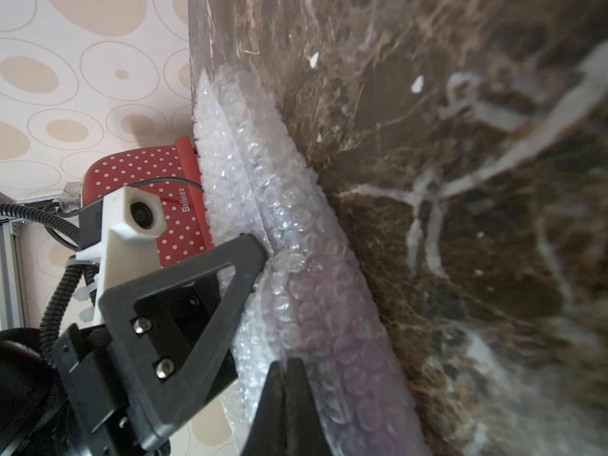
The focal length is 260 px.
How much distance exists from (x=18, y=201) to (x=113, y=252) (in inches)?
25.60

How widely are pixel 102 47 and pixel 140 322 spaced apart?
411 millimetres

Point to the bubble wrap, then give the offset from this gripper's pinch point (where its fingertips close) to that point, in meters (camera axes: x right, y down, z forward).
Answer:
[318,276], offset (0.012, -0.032, 0.010)

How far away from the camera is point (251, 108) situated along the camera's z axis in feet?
0.412

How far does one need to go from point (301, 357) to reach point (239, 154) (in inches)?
3.46

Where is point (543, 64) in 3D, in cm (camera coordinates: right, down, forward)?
(4.7, -3.0, 5.4)

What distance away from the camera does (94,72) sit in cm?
36.0

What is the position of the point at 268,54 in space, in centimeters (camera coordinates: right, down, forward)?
(-2.2, -9.5, 14.9)

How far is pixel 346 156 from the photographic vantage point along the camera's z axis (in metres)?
0.111

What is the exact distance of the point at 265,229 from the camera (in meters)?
0.117

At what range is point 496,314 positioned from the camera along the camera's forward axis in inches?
2.89

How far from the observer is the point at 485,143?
6.6 cm

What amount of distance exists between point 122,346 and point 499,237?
0.142m

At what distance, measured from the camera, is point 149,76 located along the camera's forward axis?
1.312 feet

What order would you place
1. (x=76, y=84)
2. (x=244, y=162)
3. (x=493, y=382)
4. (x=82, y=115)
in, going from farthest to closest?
(x=82, y=115) → (x=76, y=84) → (x=244, y=162) → (x=493, y=382)

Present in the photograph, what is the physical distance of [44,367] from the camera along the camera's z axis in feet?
0.468

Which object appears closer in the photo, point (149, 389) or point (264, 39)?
point (149, 389)

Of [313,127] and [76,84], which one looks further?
[76,84]
